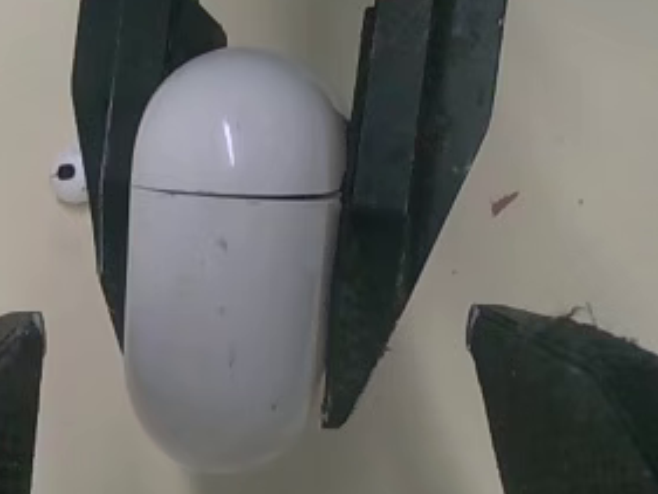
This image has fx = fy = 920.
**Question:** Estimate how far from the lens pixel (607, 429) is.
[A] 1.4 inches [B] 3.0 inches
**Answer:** B

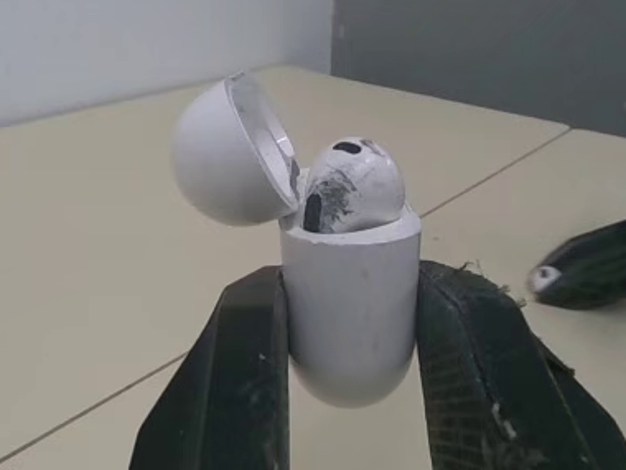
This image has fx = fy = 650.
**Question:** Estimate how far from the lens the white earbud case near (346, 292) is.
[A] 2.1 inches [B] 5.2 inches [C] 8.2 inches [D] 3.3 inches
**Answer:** D

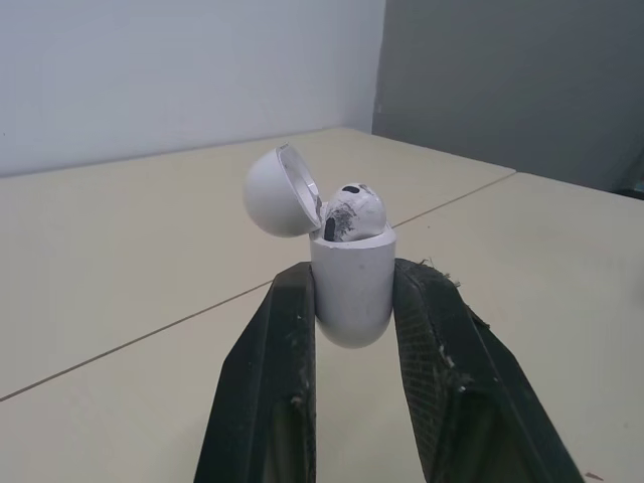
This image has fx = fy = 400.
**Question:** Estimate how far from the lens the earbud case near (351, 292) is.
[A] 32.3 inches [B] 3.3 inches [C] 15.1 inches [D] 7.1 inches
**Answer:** B

